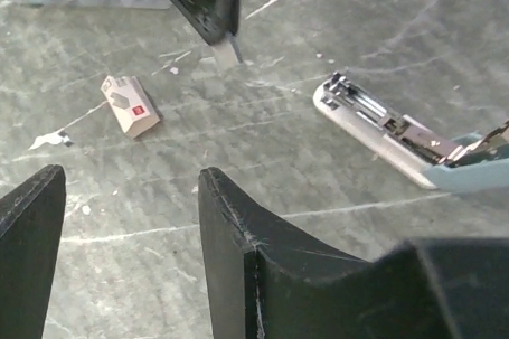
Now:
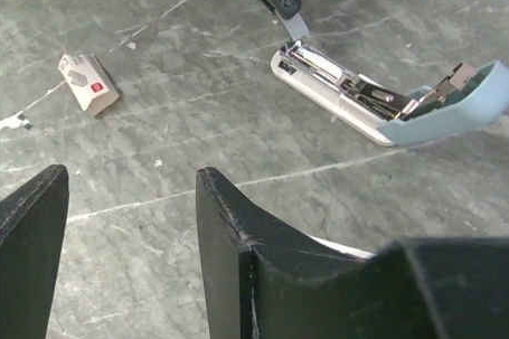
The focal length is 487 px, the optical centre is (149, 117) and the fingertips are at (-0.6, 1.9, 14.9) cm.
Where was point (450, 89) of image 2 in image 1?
[501, 142]
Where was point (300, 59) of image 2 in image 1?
[343, 95]
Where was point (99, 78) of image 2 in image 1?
[140, 101]
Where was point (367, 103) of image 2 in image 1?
[411, 145]
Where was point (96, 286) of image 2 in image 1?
[128, 308]
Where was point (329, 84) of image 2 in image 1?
[372, 122]
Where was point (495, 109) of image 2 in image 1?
out of view
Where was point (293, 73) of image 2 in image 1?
[336, 108]
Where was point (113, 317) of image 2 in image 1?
out of view
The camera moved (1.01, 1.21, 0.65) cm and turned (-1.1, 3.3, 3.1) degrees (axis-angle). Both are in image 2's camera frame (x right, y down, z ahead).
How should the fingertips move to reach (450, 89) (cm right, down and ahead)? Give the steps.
Same point in image 1: (501, 142)
Lens distortion: small
Corrected for the turn = (501, 142) rotated by (1.1, -3.3, -3.1) degrees = (460, 114)
Shift in y = 114 - 89 = 25 px
Pixels from centre = 114 - 117 = -3 px
Depth = (focal length * move down - pixels from centre * move ahead) / shift = (487 * 1.21 - (-3) * 0.65) / 25 = (589.27 - (-1.95)) / 25 = 591.22 / 25 = 23.6 cm
Right of the camera = (x - centre x) * depth / focal length = (450 - 149) * 23.6 / 487 = 14.6 cm
Down from the camera = (y - centre y) * depth / focal length = (89 - 117) * 23.6 / 487 = -1.4 cm
From the fingertips = (right, down, depth) - fingertips = (14.6, -1.4, 23.6) - (-0.6, 1.9, 14.9) = (15.2, -3.3, 8.7) cm
Is that point where the fingertips would close? no
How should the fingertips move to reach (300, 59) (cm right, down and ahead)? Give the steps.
Same point in image 1: (343, 95)
Lens distortion: small
Corrected for the turn = (343, 95) rotated by (1.1, -3.3, -3.1) degrees = (310, 77)
Shift in y = 77 - 59 = 18 px
Pixels from centre = 77 - 117 = -40 px
Depth = (focal length * move down - pixels from centre * move ahead) / shift = (487 * 1.21 - (-40) * 0.65) / 18 = (589.27 - (-26)) / 18 = 615.27 / 18 = 34.2 cm
Right of the camera = (x - centre x) * depth / focal length = (300 - 149) * 34.2 / 487 = 10.6 cm
Down from the camera = (y - centre y) * depth / focal length = (59 - 117) * 34.2 / 487 = -4.1 cm
From the fingertips = (right, down, depth) - fingertips = (10.6, -4.1, 34.2) - (-0.6, 1.9, 14.9) = (11.2, -6.0, 19.3) cm
Is that point where the fingertips would close? no
